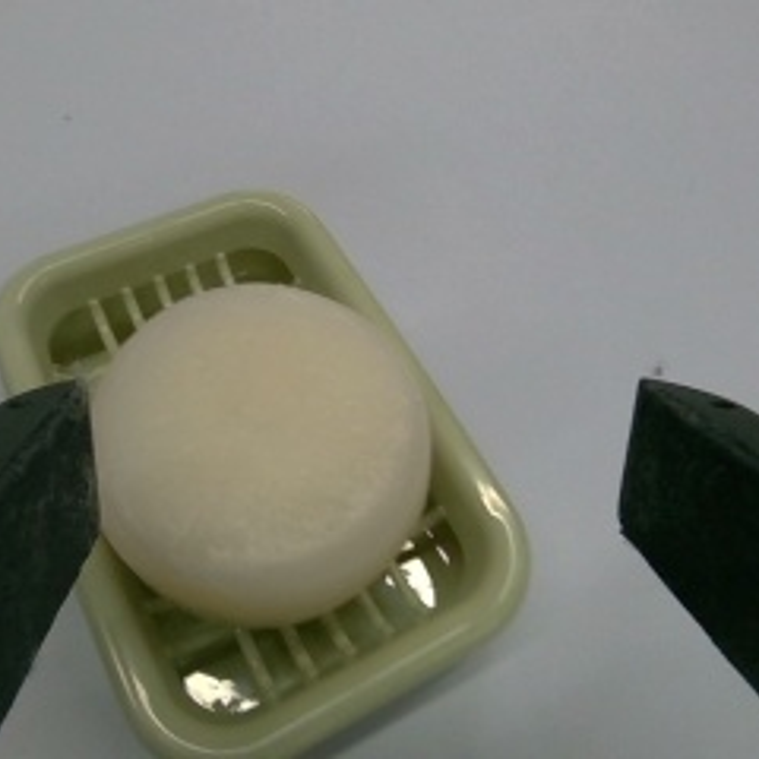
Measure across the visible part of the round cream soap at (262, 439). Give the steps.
Real span ≈ 6.5 cm
Edge pixels: (248, 287), (279, 624)
Apparent span = √((279 − 248)² + (624 − 287)²) = 338 px
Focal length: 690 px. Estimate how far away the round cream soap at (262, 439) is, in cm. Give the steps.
Distance = focal length × real span / apparent span = 690 × 6.5 / 338 = 13.3 cm
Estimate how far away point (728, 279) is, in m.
0.212
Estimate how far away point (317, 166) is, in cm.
22.9
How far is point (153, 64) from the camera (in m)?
0.251
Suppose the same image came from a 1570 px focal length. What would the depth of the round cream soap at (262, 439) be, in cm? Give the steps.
Distance = focal length × real span / apparent span = 1570 × 6.5 / 338 = 30.2 cm
